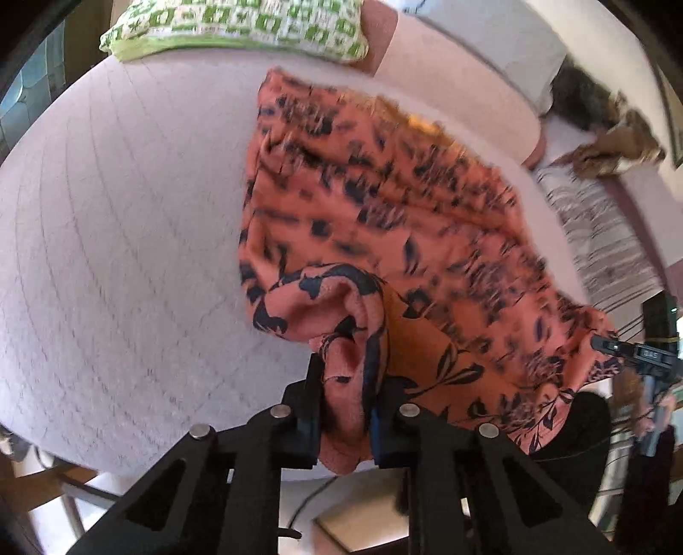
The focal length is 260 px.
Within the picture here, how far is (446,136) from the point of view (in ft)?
1.203

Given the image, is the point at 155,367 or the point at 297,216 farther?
the point at 297,216

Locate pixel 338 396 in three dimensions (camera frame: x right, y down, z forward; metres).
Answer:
(-0.001, 0.037, 0.088)

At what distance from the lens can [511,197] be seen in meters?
0.373

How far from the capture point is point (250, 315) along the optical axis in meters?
0.153

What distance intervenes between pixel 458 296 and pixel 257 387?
0.613 ft

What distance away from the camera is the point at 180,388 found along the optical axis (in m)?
0.124

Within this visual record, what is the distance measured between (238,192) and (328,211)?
0.074 meters

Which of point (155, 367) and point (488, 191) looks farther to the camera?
point (488, 191)

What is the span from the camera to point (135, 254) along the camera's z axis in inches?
5.30

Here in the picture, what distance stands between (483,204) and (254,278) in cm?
32.1

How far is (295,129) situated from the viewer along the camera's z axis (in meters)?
0.199

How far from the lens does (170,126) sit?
0.603 ft

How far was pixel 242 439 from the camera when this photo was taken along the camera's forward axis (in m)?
0.065

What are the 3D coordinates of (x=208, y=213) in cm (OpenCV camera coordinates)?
(-9.7, -5.7, 16.7)

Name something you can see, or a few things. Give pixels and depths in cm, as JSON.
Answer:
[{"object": "bed", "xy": [119, 255], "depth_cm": 12.9}, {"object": "orange floral garment", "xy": [384, 238], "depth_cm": 21.0}]

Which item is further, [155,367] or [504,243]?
[504,243]

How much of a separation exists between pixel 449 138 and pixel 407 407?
453 millimetres
